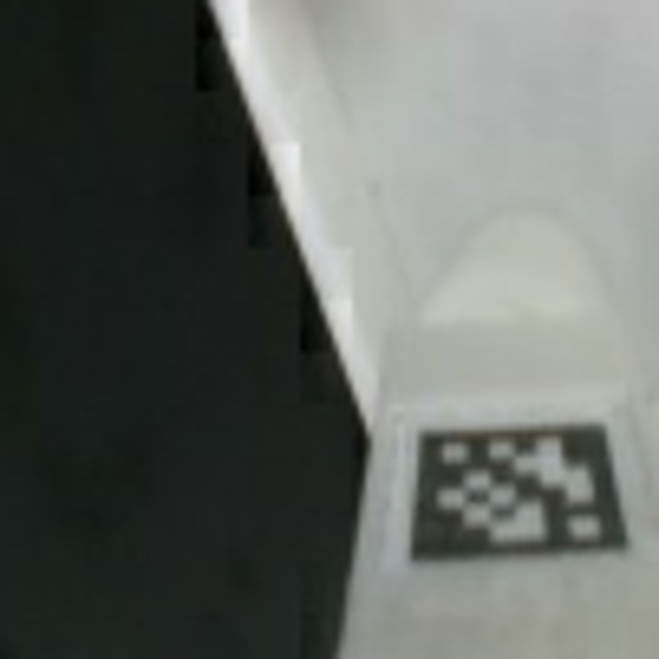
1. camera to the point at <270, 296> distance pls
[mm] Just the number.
184
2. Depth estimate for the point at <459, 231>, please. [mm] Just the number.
169
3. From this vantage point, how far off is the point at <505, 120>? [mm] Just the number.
165
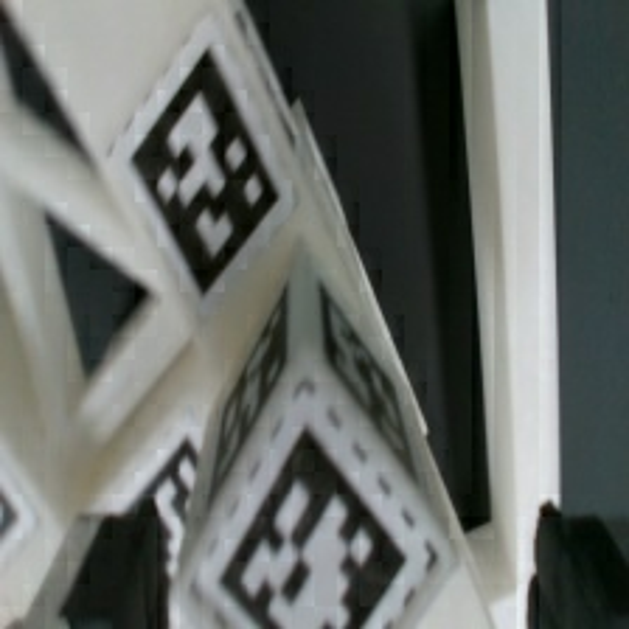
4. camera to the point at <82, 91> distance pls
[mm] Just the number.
107
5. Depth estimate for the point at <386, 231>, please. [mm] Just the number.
195
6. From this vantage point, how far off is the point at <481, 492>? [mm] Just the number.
229
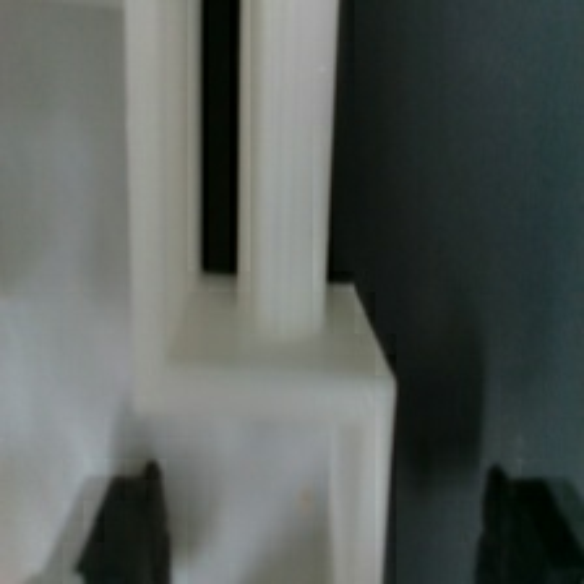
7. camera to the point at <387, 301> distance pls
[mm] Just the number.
86
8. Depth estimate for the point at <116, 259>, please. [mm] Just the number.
79
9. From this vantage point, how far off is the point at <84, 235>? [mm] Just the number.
78
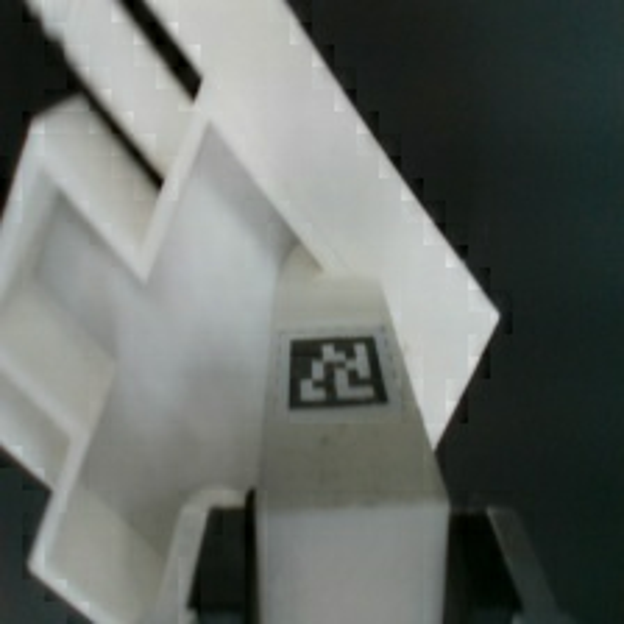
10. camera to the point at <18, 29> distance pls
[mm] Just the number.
134
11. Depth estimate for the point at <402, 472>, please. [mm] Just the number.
71
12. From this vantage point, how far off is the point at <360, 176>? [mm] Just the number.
125
